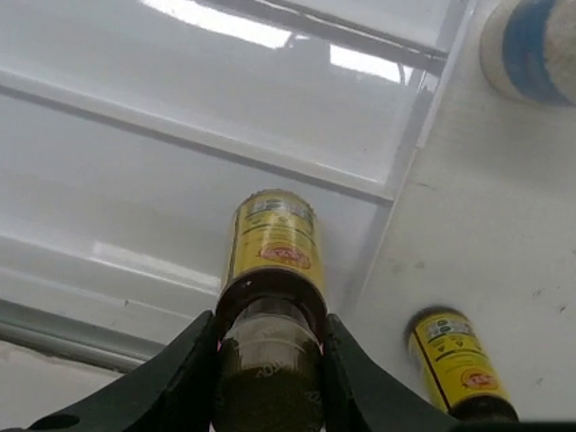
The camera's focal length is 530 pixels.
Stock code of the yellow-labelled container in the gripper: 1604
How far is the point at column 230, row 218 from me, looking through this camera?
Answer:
Its depth is about 33.4cm.
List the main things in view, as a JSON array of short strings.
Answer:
["yellow-labelled container in the gripper", "yellow-labelled container on the right", "blue and white object", "white ridged surface", "black gripper fingers"]
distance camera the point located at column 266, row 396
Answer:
It's about 12.3cm away.
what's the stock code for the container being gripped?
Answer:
1604
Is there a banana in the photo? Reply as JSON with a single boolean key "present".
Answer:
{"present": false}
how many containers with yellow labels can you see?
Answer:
Two
